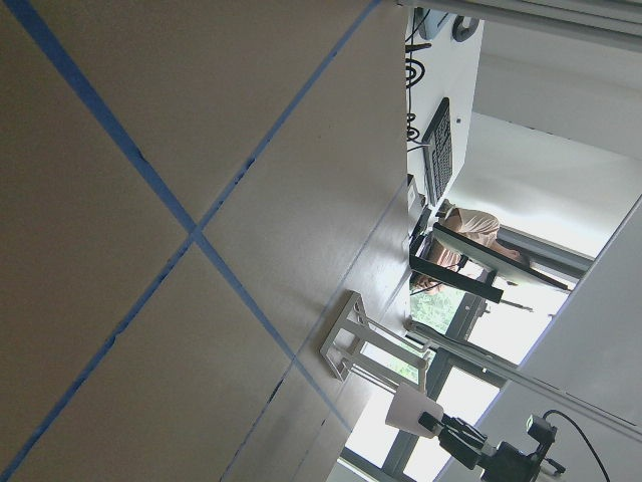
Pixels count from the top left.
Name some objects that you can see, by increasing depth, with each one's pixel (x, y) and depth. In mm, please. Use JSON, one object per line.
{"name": "black computer monitor", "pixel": [512, 270], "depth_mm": 1101}
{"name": "tape roll", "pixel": [460, 33], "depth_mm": 1133}
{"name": "black keyboard", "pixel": [436, 150], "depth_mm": 1332}

